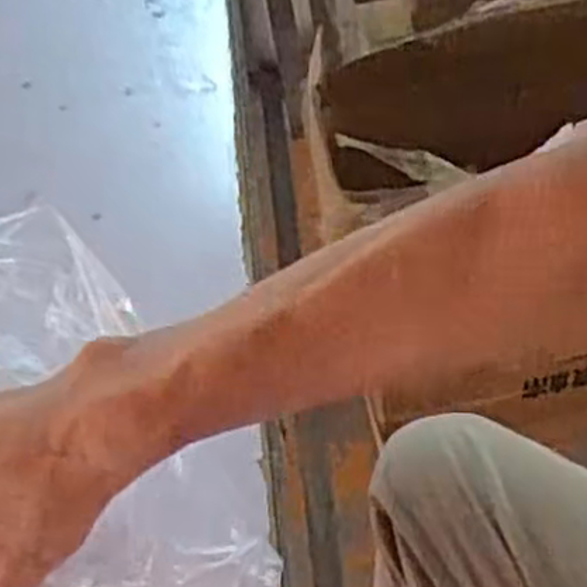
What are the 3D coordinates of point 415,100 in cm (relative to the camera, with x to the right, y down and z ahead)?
(16.9, -26.2, 133.9)

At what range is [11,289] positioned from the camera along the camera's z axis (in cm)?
45.8

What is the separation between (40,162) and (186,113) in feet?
0.37

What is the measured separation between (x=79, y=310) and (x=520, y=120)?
1041 mm

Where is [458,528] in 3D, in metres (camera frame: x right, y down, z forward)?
(0.105, 0.151, 0.603)

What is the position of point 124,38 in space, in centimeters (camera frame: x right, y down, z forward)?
(-12.0, -18.4, 75.5)

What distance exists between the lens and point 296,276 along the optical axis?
372 mm

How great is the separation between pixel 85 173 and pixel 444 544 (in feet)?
1.20

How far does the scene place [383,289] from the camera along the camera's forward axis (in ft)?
1.18

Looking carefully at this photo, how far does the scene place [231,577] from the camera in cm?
37.0

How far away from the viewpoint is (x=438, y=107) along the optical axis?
1.35m

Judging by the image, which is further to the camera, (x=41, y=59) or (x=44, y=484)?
(x=41, y=59)

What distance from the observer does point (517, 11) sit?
1.23 meters

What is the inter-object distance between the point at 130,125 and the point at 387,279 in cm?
39.5

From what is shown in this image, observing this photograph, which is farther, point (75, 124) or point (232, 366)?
point (75, 124)

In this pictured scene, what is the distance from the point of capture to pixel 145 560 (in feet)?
1.31

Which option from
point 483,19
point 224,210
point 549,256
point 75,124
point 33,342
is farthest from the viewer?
point 483,19

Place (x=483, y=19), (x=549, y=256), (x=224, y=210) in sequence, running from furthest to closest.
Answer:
(x=483, y=19) → (x=224, y=210) → (x=549, y=256)

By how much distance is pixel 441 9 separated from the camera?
2056 mm

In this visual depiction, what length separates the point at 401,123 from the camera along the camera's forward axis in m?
1.37

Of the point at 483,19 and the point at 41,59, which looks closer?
the point at 41,59

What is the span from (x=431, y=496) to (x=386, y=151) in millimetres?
385

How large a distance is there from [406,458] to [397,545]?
66mm
